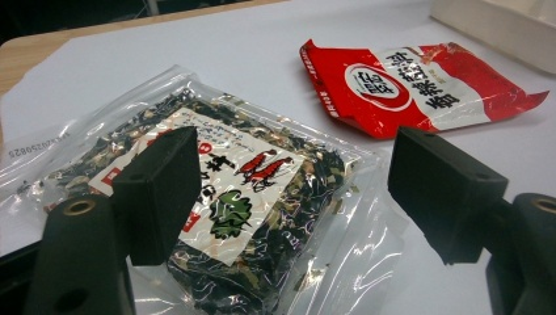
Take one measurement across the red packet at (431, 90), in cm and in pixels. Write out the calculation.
True span ≈ 22.7 cm
Edge pixels: (315, 88), (548, 92)
Span in the image = √((548 - 315)² + (92 - 88)²) = 233 px
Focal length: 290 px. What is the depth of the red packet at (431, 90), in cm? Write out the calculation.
Distance from the camera = focal length · true span / span in the image = 290 · 22.7 / 233 = 28.3 cm
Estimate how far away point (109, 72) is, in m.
0.305
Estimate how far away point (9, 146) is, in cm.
22.6
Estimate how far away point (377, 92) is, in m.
0.293
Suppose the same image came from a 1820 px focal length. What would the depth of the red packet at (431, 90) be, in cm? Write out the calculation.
Distance from the camera = focal length · true span / span in the image = 1820 · 22.7 / 233 = 177.3 cm
